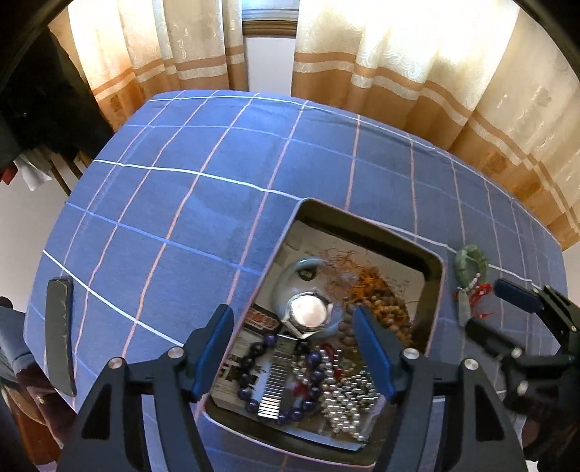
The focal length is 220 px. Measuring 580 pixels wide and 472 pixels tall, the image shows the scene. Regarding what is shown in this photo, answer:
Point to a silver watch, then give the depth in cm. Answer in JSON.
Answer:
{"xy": [308, 314], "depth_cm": 17.7}

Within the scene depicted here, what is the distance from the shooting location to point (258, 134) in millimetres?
278

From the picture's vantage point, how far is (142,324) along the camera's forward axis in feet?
0.583

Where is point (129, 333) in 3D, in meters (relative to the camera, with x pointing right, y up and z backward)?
(-0.166, -0.085, -0.171)

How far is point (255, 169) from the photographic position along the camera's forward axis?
0.254m

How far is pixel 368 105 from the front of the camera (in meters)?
0.538

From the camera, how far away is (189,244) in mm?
213

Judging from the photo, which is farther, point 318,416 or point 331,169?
point 331,169

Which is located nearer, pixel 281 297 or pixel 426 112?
pixel 281 297

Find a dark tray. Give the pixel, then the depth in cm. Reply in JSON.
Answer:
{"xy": [433, 268], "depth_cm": 18.7}

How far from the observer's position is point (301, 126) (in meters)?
0.289

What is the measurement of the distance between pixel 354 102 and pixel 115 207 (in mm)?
619

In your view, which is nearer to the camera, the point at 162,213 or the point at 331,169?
the point at 162,213

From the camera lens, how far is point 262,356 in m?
0.177

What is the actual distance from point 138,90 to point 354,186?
96.3 cm

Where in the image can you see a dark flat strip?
(59, 330)

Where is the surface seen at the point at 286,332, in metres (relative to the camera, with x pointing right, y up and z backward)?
(-0.005, -0.071, -0.183)

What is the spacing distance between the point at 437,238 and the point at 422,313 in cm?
10.9

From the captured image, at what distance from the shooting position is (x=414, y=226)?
0.241m

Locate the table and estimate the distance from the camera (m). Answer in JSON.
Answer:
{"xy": [217, 181], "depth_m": 0.245}

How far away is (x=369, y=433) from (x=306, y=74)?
75.6 cm
